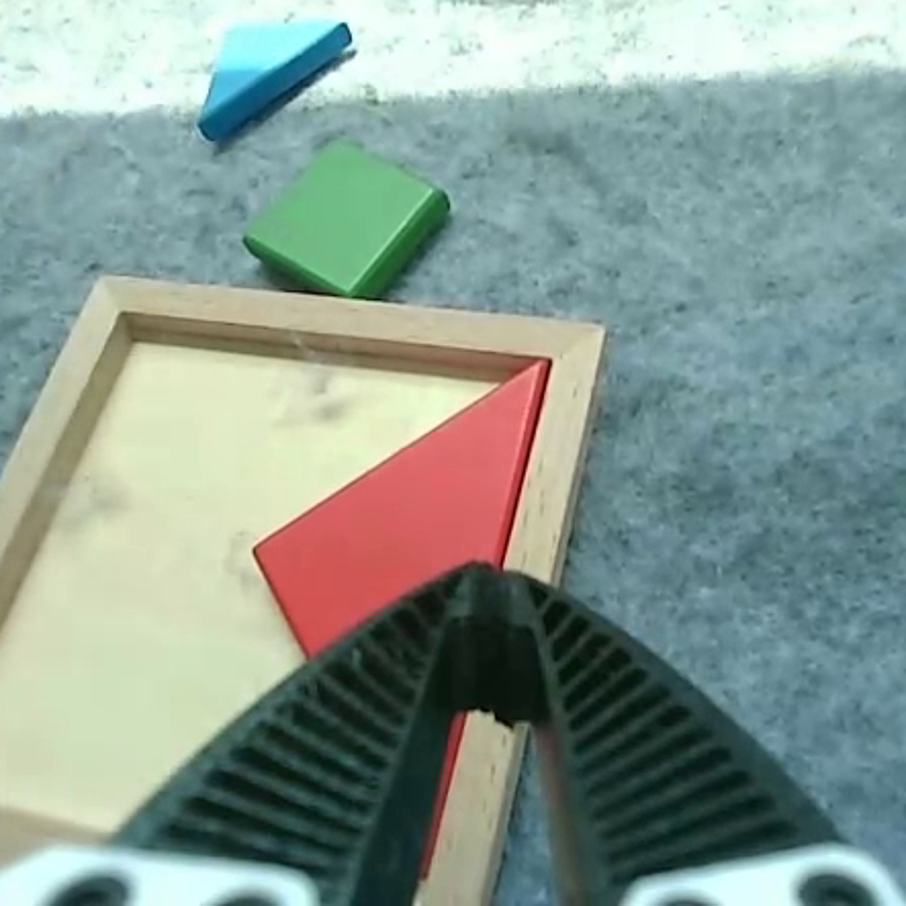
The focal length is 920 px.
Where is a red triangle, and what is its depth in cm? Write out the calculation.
Position in the image: (432, 512)
Endpoints: (285, 614), (527, 457)
Span in pixels = √((527 - 285)² + (614 - 457)²) = 288 px
True span ≈ 5.3 cm
Distance = focal length · true span / span in pixels = 920 · 5.3 / 288 = 16.9 cm
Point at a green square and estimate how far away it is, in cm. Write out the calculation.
Position in the image: (346, 225)
Endpoints: (296, 279), (397, 166)
Span in pixels = √((397 - 296)² + (279 - 166)²) = 152 px
True span ≈ 3.6 cm
Distance = focal length · true span / span in pixels = 920 · 3.6 / 152 = 21.8 cm
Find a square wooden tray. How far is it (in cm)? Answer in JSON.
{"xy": [105, 628], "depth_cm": 18.0}
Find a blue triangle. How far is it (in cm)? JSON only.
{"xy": [268, 58], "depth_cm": 24.0}
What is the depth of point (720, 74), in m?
0.225
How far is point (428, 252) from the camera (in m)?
0.214
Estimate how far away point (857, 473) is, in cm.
17.2
